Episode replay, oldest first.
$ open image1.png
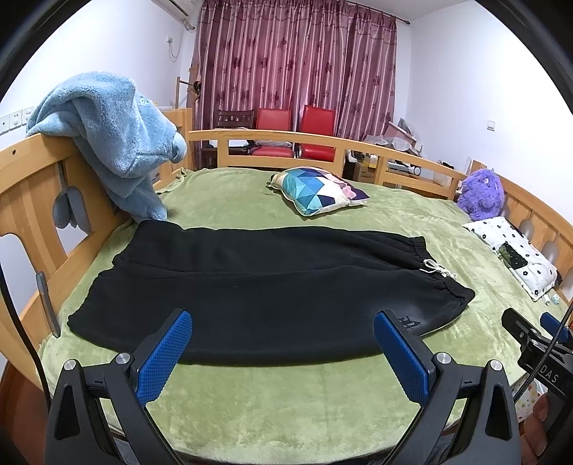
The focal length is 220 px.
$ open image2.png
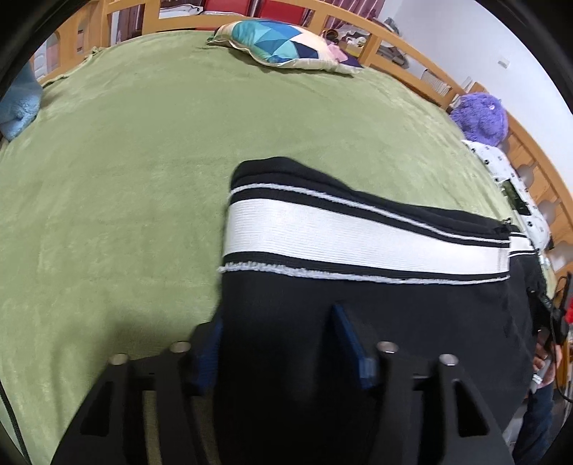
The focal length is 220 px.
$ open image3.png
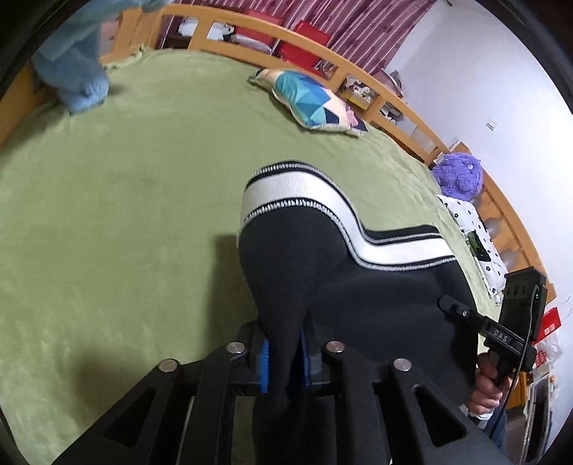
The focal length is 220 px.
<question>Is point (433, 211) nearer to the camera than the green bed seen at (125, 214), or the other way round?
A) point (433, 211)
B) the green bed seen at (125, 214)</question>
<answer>B</answer>
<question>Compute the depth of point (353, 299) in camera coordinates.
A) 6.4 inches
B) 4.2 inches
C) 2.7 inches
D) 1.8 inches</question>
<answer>A</answer>
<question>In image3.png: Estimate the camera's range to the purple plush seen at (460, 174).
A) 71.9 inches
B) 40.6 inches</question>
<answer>B</answer>
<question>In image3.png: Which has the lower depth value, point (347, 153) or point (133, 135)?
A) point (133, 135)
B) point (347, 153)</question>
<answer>A</answer>
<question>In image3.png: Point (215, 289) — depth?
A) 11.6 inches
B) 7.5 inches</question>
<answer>B</answer>
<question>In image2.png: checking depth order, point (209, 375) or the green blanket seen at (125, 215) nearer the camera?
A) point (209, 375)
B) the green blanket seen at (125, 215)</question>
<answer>A</answer>
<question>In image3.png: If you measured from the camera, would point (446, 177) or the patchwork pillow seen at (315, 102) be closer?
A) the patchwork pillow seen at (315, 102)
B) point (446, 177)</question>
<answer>A</answer>
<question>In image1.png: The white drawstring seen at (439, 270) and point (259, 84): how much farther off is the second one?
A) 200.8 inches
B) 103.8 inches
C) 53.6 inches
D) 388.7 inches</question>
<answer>C</answer>
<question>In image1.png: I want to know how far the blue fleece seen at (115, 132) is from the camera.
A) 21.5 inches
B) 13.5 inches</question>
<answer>B</answer>
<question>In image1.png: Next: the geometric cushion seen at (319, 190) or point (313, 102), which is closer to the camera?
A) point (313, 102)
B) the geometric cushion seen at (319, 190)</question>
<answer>B</answer>
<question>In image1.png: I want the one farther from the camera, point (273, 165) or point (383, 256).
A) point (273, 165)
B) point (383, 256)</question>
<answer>A</answer>
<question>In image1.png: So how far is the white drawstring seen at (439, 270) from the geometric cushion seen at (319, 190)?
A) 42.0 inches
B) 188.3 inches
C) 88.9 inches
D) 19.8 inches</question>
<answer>D</answer>
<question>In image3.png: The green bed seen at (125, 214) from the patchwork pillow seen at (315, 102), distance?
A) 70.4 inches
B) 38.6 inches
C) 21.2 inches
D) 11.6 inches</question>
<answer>C</answer>
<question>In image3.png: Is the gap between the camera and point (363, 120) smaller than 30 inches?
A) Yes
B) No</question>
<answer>B</answer>
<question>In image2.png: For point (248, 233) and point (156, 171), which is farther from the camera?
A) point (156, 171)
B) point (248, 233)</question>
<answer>A</answer>
